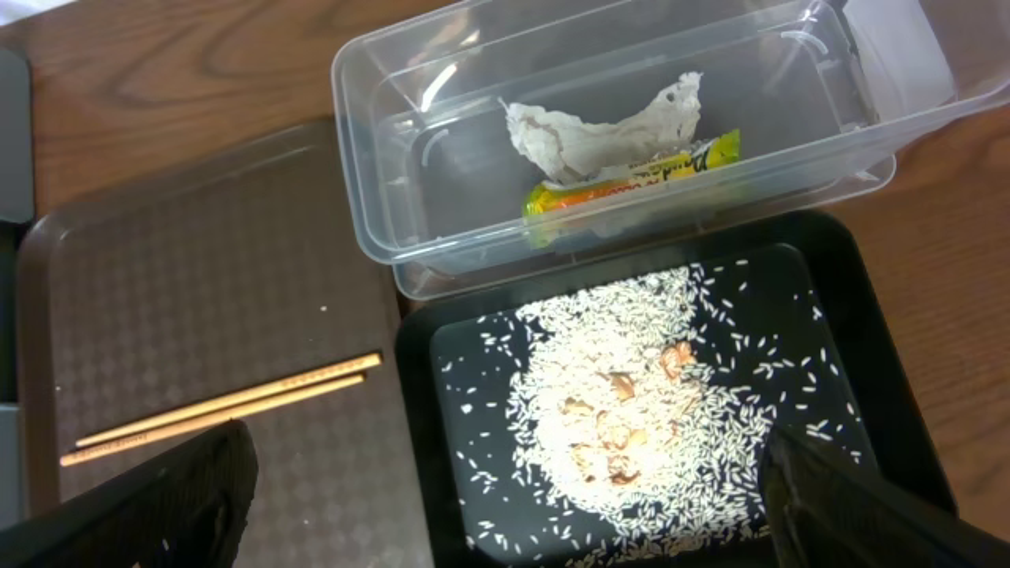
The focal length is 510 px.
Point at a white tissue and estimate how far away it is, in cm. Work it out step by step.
Location: (570, 147)
Endpoints: (516, 148), (699, 116)
Size in the image = √((699 − 516)² + (148 − 116)²) = 186 px
Actual size ≈ 11.8 cm
Depth = focal length × actual size ÷ size in the image = 510 × 11.8 ÷ 186 = 32.4 cm
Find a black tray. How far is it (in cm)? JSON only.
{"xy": [800, 242], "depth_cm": 31.7}
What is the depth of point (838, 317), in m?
0.31
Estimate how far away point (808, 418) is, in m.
0.30
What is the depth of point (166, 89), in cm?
42.4
